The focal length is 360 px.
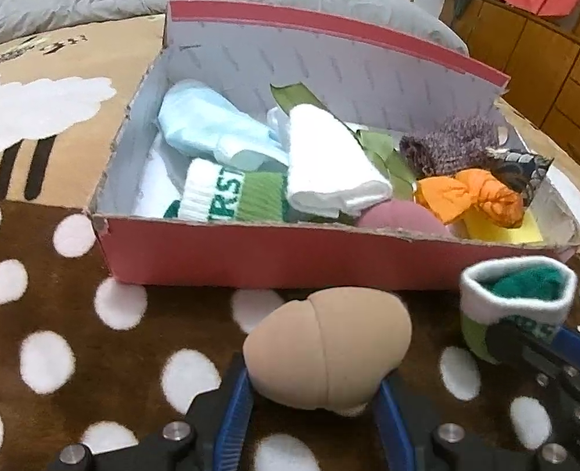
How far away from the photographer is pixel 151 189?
0.20m

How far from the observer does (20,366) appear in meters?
0.11

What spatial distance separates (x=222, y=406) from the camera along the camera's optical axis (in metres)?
0.09

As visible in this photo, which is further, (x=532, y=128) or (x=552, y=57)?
(x=552, y=57)

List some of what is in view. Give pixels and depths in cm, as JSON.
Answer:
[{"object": "light blue cloth", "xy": [207, 127], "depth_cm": 18.7}, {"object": "beige egg-shaped soft ball", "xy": [327, 349], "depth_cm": 9.7}, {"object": "brown white-dotted fleece blanket", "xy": [33, 316], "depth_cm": 13.0}]

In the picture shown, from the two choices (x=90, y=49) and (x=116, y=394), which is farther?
(x=90, y=49)

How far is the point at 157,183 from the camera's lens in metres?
0.20

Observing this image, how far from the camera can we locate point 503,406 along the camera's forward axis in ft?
0.47

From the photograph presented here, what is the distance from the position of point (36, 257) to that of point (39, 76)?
1.152 ft

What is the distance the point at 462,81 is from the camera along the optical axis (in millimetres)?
251

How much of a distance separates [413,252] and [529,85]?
171.2cm

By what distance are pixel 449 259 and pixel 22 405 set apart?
0.665 ft

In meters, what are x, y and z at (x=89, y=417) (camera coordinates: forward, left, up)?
(0.108, 0.079, -0.067)

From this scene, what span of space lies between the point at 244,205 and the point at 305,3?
0.82 meters

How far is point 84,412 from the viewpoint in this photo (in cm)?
10.9

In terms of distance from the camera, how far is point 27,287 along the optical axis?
139 millimetres

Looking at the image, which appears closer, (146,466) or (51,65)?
(146,466)

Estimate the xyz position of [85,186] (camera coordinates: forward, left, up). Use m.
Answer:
(0.193, 0.126, 0.033)
